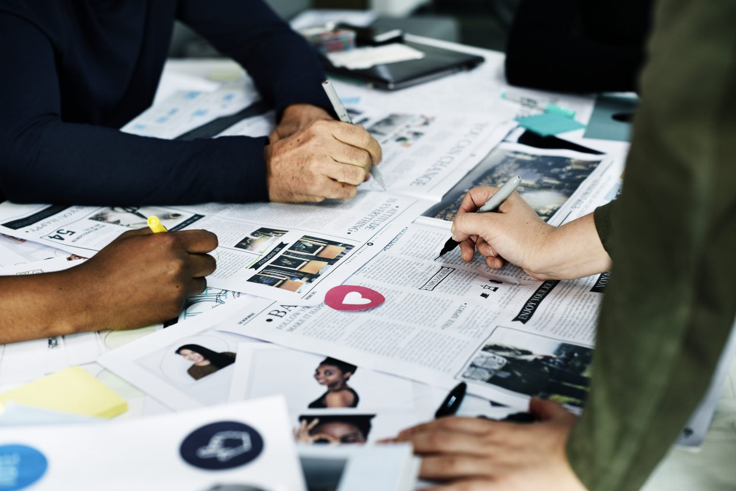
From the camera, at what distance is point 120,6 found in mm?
1431

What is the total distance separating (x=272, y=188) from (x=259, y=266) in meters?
0.21

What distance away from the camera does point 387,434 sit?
0.63 metres

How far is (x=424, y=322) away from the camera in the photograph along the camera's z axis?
2.56 feet

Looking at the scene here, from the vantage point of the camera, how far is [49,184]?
1.06 meters

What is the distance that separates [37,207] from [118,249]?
38 centimetres

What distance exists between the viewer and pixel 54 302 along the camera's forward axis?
0.77 metres

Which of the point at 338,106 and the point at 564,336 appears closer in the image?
the point at 564,336

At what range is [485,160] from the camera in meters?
1.23

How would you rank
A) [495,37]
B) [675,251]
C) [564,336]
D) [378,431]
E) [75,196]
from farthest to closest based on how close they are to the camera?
[495,37]
[75,196]
[564,336]
[378,431]
[675,251]

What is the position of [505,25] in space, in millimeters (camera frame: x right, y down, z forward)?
(615, -988, 2998)

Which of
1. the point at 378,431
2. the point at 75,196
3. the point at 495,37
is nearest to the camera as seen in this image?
the point at 378,431

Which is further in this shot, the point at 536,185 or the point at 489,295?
the point at 536,185

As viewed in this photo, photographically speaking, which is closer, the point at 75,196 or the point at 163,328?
the point at 163,328

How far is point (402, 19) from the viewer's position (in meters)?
2.45

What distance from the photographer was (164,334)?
781 millimetres

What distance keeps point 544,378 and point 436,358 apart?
0.37 feet

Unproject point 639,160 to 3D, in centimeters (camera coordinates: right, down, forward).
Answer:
(18, -6, 43)

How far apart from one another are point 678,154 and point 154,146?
35.0 inches

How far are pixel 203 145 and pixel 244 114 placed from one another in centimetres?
39

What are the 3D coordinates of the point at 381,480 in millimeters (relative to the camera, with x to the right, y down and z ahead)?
(9, 165, 469)

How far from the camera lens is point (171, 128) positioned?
54.3 inches

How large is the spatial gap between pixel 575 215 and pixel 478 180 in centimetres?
19
